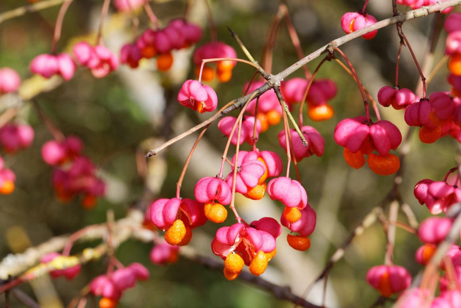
What distance separates the orange seed at (383,164) from the camera? I need it in cm.
Answer: About 15.2 cm
does the bright pink berry at (367,133) sit further than 8 cm away from the lens
(yes/no)
Answer: Yes
Camera distance of the spot at (445,200)? I need it in cm.
Answer: About 14.1 cm
quick check: the spot at (454,51) or the spot at (375,136) closer to cam?
Answer: The spot at (454,51)
